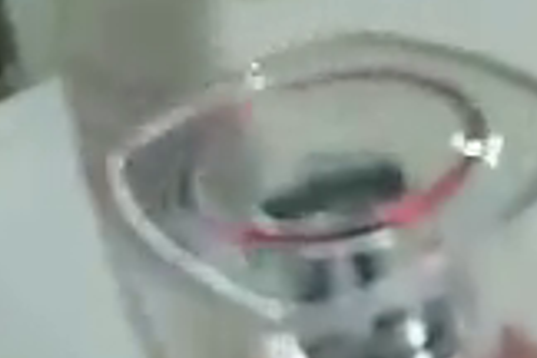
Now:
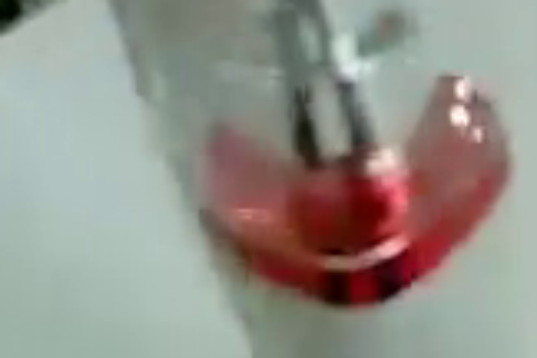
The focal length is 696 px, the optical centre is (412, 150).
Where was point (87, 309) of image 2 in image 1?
out of view
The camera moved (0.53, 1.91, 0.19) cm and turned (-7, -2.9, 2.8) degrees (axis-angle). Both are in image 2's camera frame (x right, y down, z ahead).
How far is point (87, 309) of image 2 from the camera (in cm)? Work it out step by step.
Same point in image 1: out of view, so can't triangulate
Estimated depth: about 24.5 cm
